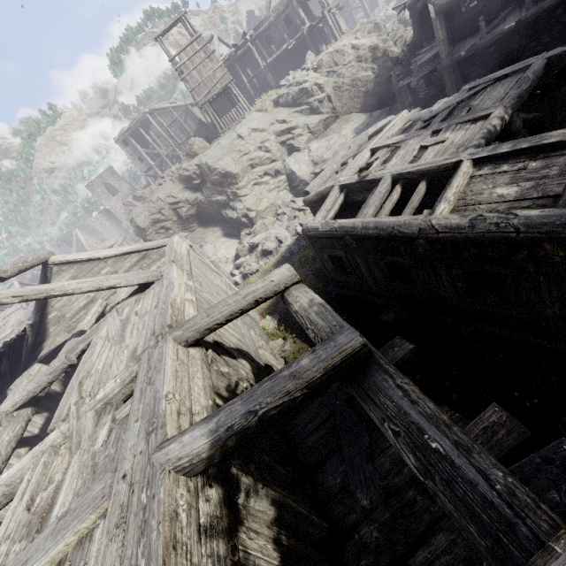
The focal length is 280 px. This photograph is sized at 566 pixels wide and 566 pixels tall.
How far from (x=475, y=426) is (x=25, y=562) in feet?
18.5

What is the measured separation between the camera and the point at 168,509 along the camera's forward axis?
240cm

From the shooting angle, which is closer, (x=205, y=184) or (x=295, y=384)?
(x=295, y=384)

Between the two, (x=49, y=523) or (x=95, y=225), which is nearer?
(x=49, y=523)

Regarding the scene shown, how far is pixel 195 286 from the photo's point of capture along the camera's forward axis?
895 centimetres

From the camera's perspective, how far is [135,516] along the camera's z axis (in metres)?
2.45

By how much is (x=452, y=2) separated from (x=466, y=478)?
1845 cm

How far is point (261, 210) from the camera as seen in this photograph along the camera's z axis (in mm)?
19125

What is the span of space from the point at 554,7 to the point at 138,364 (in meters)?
21.5

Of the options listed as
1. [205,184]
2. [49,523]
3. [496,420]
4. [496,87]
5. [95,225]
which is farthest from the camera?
[95,225]

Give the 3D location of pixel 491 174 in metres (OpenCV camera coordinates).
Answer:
(4.41, -2.29, 5.99)

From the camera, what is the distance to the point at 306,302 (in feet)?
15.0

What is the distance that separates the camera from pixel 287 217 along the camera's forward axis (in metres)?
18.0

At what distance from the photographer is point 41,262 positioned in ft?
37.0

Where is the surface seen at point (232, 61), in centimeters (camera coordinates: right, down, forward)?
(-514, -2238, 2859)

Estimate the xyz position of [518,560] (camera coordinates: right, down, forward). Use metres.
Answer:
(1.33, 1.57, 1.60)

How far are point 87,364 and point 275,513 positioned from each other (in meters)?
5.47

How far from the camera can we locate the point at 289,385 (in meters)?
2.94

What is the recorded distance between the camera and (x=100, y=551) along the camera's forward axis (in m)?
2.40

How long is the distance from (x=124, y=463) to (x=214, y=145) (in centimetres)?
2207

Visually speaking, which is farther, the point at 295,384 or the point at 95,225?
the point at 95,225

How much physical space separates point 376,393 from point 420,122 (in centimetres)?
1061

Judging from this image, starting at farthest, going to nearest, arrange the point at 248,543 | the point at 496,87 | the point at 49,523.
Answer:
the point at 496,87, the point at 49,523, the point at 248,543
